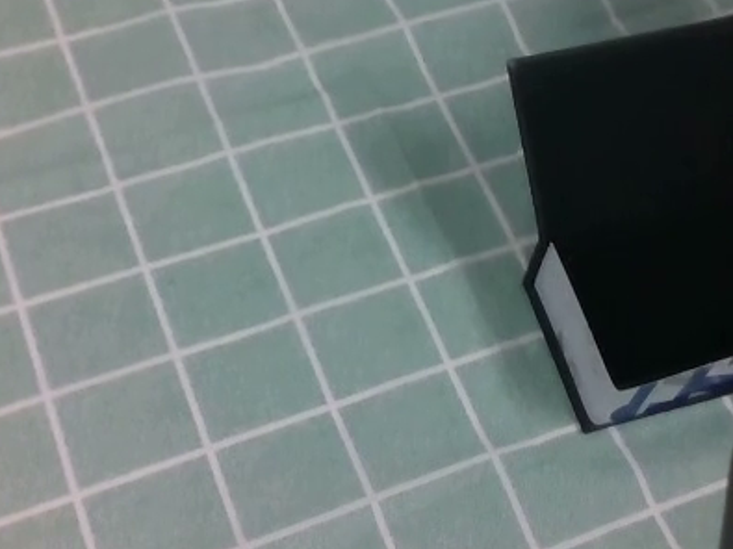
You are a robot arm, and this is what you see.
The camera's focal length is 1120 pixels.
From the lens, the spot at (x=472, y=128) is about 48 centimeters away.
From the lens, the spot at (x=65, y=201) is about 46 centimeters away.
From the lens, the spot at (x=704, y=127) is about 41 centimeters away.
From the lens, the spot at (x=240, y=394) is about 42 centimeters away.
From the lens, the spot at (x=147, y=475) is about 40 centimeters away.
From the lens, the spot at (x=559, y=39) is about 51 centimeters away.
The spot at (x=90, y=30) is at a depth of 50 centimeters.
